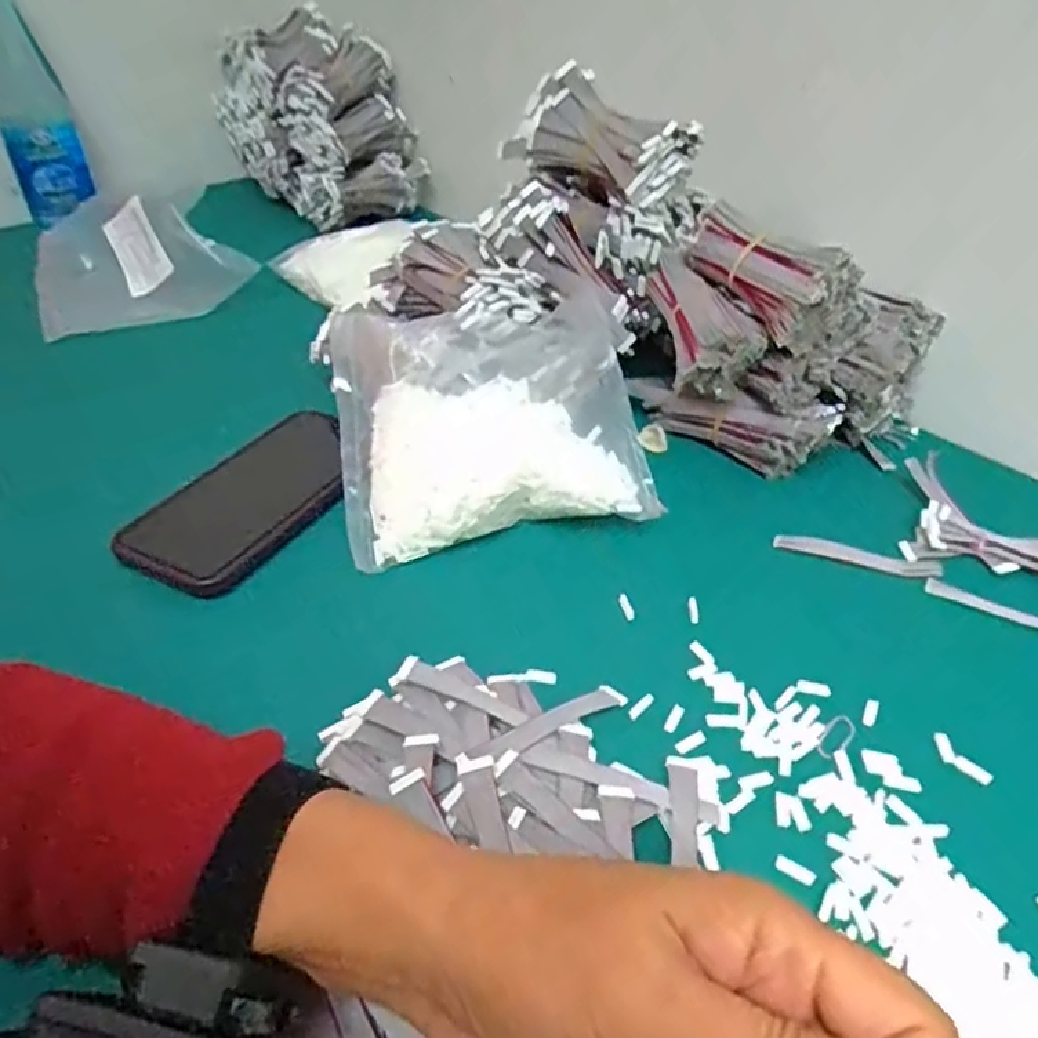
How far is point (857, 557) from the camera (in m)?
0.43
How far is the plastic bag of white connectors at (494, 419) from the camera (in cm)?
46.9
